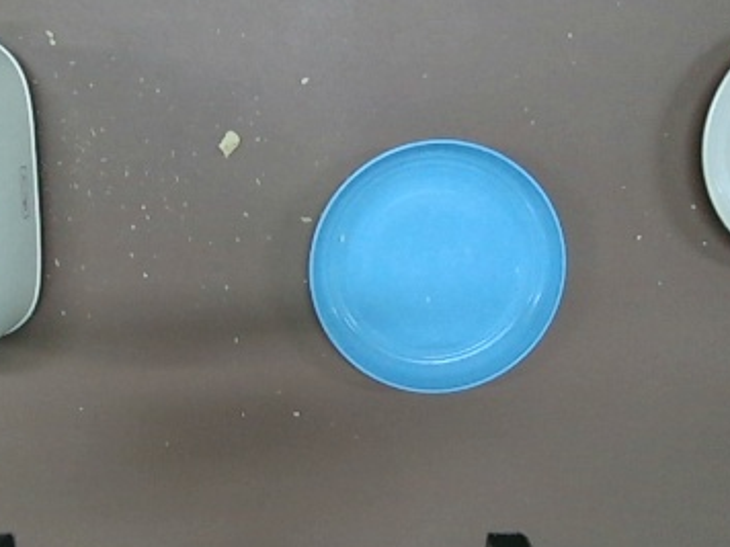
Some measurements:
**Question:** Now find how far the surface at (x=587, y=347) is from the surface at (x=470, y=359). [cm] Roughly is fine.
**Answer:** 10

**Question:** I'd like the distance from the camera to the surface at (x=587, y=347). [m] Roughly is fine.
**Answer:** 0.67

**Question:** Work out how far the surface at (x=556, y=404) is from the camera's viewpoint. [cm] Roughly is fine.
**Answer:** 67

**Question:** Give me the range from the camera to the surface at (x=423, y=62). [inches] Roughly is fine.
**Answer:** 24

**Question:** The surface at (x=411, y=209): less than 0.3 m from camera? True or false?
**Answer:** False.

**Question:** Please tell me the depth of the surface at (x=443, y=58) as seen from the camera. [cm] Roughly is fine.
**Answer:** 61

